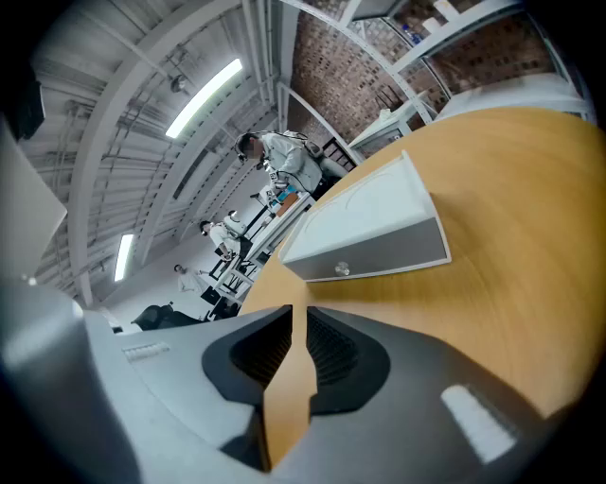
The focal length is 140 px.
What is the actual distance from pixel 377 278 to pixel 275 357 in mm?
153

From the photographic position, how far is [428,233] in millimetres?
104

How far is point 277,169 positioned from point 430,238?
125.6 cm

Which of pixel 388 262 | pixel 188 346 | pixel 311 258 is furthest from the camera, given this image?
pixel 311 258

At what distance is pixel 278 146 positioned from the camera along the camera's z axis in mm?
1067

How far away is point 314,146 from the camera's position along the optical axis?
44.71 inches

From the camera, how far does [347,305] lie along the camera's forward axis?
18.0 cm

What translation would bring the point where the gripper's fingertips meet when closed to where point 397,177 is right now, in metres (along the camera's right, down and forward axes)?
(0.127, -0.132, 0.048)

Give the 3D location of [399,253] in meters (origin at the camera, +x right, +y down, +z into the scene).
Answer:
(0.102, 0.015, 0.135)

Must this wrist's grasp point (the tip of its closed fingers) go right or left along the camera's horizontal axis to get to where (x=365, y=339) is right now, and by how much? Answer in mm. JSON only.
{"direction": "right", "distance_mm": 37}

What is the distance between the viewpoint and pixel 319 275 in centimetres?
23.6

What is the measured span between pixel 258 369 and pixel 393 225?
15.3 centimetres

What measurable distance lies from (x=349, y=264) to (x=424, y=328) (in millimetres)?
112

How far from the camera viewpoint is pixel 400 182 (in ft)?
0.47

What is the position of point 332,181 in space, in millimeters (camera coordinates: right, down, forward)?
(275, -533, 1235)

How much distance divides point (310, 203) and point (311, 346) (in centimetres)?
112.8

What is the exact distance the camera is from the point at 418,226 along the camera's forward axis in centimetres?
10.5

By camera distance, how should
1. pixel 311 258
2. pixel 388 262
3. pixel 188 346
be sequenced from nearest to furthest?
pixel 188 346, pixel 388 262, pixel 311 258

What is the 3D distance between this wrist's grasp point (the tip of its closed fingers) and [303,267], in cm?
13.1

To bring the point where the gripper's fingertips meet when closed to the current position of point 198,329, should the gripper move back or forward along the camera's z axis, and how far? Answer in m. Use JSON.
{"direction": "back", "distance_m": 0.046}

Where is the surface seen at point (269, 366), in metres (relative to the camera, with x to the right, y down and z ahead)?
(-0.022, 0.084, 0.075)

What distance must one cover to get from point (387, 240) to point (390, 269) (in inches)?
1.97

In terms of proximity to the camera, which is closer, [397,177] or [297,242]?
[397,177]

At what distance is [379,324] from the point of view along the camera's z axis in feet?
0.22

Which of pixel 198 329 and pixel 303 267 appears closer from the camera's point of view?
pixel 198 329

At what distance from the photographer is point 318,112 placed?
2.49 meters
